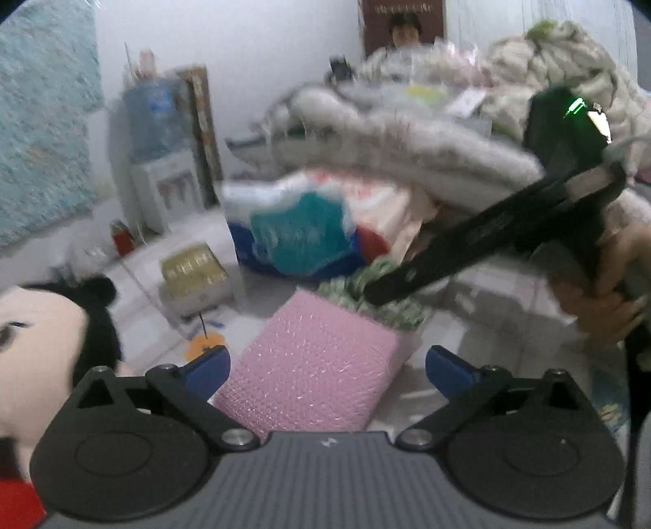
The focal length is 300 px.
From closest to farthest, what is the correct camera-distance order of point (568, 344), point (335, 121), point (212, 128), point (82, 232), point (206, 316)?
point (568, 344), point (206, 316), point (335, 121), point (82, 232), point (212, 128)

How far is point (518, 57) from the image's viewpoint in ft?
1.25

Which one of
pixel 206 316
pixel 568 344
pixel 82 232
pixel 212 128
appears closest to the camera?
pixel 568 344

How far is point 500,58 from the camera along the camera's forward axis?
15.81 inches

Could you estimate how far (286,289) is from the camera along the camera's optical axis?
0.28 m

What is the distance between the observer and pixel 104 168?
3.738ft

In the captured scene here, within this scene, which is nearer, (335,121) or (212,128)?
(335,121)

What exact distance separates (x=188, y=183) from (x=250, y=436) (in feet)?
5.11

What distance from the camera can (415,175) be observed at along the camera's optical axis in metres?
0.33

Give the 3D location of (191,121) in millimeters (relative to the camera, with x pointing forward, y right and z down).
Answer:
(1305, -698, -788)

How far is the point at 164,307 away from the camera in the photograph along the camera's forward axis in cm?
26.9

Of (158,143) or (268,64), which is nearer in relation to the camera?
(158,143)

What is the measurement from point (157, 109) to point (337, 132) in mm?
1206

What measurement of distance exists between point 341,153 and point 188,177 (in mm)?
1257

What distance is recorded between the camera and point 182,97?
1.20 metres

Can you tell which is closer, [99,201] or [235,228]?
[235,228]

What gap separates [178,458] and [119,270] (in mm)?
353

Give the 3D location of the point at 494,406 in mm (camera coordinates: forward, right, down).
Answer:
(77, 50, 39)

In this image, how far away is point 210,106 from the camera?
135.6cm

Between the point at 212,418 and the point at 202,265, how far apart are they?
212mm

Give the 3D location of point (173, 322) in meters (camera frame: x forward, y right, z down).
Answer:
(0.252, -0.141, 0.042)

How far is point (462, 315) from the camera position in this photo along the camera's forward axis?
9.34 inches

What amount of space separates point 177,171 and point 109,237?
0.47m
